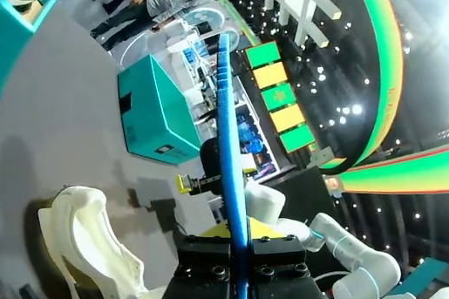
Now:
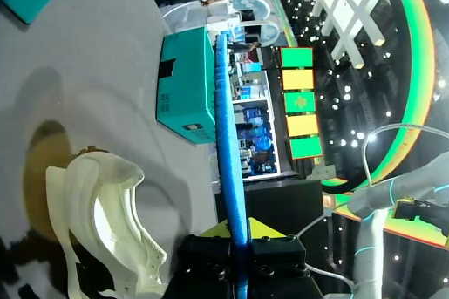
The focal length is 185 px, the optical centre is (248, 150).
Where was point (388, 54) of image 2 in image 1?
[349, 24]
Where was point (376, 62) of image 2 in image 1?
[339, 35]
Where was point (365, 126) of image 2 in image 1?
[348, 100]
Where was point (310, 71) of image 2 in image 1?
[280, 64]
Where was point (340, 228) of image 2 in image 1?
[354, 205]
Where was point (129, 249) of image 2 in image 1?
[115, 264]
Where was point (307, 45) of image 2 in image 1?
[270, 40]
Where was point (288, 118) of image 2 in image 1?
[272, 115]
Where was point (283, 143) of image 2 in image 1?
[275, 140]
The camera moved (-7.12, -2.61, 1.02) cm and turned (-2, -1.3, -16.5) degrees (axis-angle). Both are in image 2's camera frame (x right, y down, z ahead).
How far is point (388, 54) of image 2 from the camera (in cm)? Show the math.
Same point in image 1: (349, 24)
Lens distortion: too large to triangulate
Depth by eye: about 329.9 cm
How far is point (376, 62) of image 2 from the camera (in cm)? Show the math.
Same point in image 1: (339, 35)
Lens distortion: too large to triangulate
Depth by eye: about 388.1 cm
